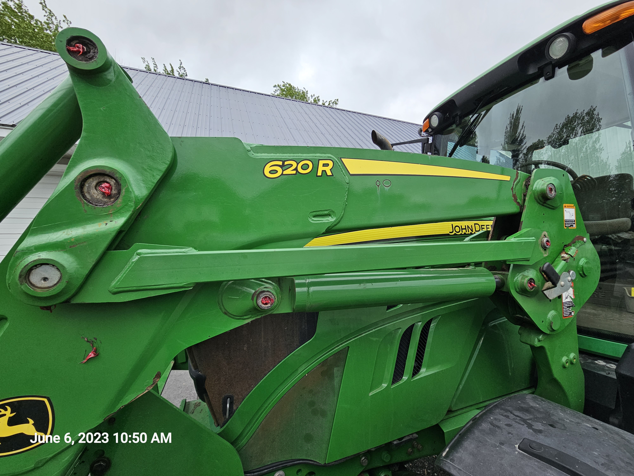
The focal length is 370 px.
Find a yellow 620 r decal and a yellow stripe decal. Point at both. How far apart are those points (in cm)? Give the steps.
Yellow 620 r decal: pixel (297, 168), depth ≈ 119.9 cm
Yellow stripe decal: pixel (402, 233), depth ≈ 156.8 cm
Gap across the image ≈ 46.5 cm
Depth gap = 156.8 - 119.9 = 36.9 cm
Straight-line distance = √(gap across the image² + depth gap²) = √(46.5² + 36.9²) = 59.4 cm
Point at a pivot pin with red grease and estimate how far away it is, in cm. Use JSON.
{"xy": [100, 190], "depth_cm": 97.6}
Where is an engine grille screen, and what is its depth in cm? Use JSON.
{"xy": [249, 354], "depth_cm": 145.1}
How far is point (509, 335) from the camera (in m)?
1.664
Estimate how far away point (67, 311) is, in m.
0.975
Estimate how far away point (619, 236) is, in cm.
161.7
